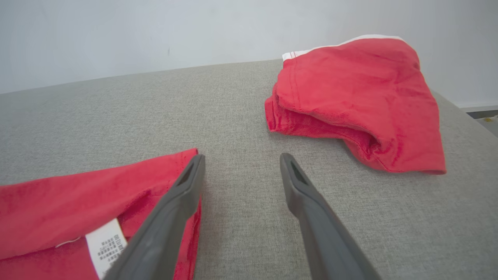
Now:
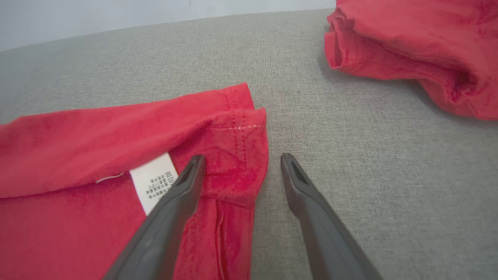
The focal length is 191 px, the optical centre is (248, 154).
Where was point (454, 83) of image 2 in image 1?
[368, 142]
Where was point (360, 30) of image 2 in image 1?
[283, 105]
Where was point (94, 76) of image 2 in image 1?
[69, 135]
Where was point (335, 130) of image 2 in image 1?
[271, 187]
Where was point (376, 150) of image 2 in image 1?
hidden
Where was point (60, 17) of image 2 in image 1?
[45, 64]
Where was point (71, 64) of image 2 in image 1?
[49, 121]
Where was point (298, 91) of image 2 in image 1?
[244, 150]
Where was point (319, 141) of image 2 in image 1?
[256, 198]
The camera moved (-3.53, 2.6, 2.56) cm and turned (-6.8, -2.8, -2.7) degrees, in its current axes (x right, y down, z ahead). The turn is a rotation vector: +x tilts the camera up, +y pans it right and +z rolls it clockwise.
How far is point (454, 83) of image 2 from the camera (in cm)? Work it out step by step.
Same point in image 1: (368, 142)
Lens distortion: too large to triangulate
Estimated depth ≈ 12.4 cm
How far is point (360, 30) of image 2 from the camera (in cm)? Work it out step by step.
Same point in image 1: (283, 105)
Lens distortion: small
Without the rotation = (283, 105) rotated by (6.8, 2.8, 2.7) degrees = (297, 81)
Parallax in x = 297 - 360 = -63 px
Pixels from centre = 297 - 248 = 49 px
Depth = (focal length · move right - pixels from centre · move ahead) / parallax = (191 · (-3.53) - 49 · 2.56) / (-63) = (-674.23 - 125.44) / (-63) = -799.67 / (-63) = 12.7 cm
